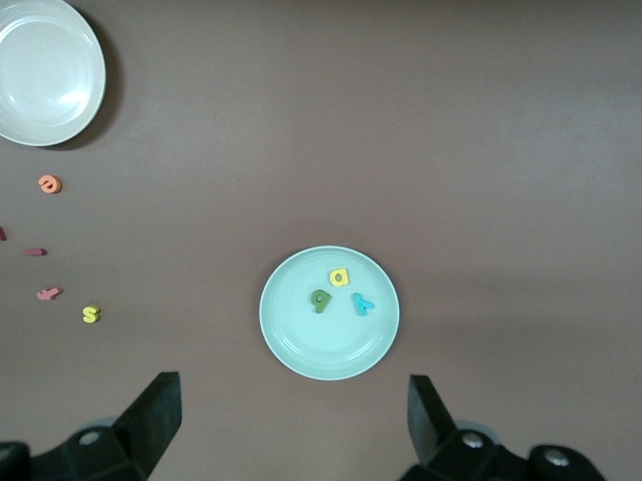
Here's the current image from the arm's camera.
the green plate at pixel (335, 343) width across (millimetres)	198
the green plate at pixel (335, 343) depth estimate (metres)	0.577
